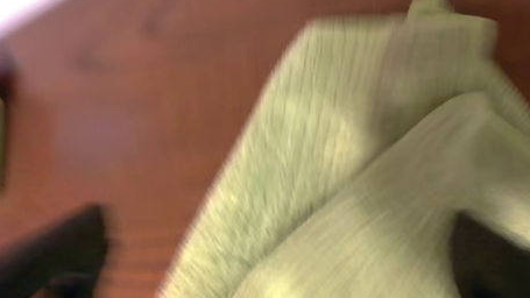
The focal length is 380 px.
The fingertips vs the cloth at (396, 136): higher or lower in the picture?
Lower
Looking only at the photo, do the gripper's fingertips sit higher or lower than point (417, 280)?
Higher
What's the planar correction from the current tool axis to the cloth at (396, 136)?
Right: 6.5 cm / down: 3.3 cm
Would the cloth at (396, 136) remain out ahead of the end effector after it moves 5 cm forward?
Yes
